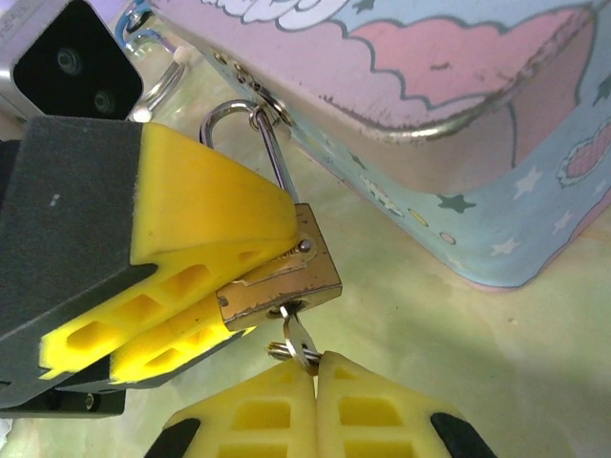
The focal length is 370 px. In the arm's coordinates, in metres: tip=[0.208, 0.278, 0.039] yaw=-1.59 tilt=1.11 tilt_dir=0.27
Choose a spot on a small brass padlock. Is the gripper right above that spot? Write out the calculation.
Small brass padlock: pixel (286, 275)
Where the gripper would land: (315, 375)
Offset right in the picture ~ 0.004 m
Offset up in the picture ~ 0.019 m
Picture right, in the arm's axes = (cos(yaw), sin(yaw)) = (cos(-1.59), sin(-1.59)) = (-0.019, -1.000)
Picture up, in the arm's axes = (-sin(yaw), cos(yaw)) = (1.000, -0.019)
Move = offset right * picture right + offset up * picture up = 0.004 * (-0.019, -1.000) + 0.019 * (1.000, -0.019) = (0.019, -0.004) m
Goal = tip + move = (0.208, 0.278) + (0.019, -0.004) = (0.227, 0.274) m
Length of the move = sqrt(0.019**2 + (-0.004)**2) = 0.019 m
Lined up (within 0.02 m)? 0.019 < 0.02, so yes
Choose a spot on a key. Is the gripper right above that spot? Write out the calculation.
Key: pixel (298, 336)
Where the gripper would land: (315, 375)
Offset right in the picture ~ 0.002 m
Offset up in the picture ~ 0.007 m
Picture right, in the arm's axes = (cos(yaw), sin(yaw)) = (cos(-1.59), sin(-1.59)) = (-0.019, -1.000)
Picture up, in the arm's axes = (-sin(yaw), cos(yaw)) = (1.000, -0.019)
Move = offset right * picture right + offset up * picture up = 0.002 * (-0.019, -1.000) + 0.007 * (1.000, -0.019) = (0.007, -0.002) m
Goal = tip + move = (0.208, 0.278) + (0.007, -0.002) = (0.215, 0.276) m
Length of the move = sqrt(0.007**2 + (-0.002)**2) = 0.007 m
Lined up (within 0.02 m)? 0.007 < 0.02, so yes
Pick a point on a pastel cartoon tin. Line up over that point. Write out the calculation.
Pastel cartoon tin: pixel (449, 114)
Where the gripper would land: (315, 375)
Offset right in the picture ~ 0.049 m
Offset up in the picture ~ 0.018 m
Picture right, in the arm's axes = (cos(yaw), sin(yaw)) = (cos(-1.59), sin(-1.59)) = (-0.019, -1.000)
Picture up, in the arm's axes = (-sin(yaw), cos(yaw)) = (1.000, -0.019)
Move = offset right * picture right + offset up * picture up = 0.049 * (-0.019, -1.000) + 0.018 * (1.000, -0.019) = (0.017, -0.049) m
Goal = tip + move = (0.208, 0.278) + (0.017, -0.049) = (0.225, 0.229) m
Length of the move = sqrt(0.017**2 + (-0.049)**2) = 0.052 m
Lined up before moving (within 0.02 m)? 0.052 >= 0.02, so no
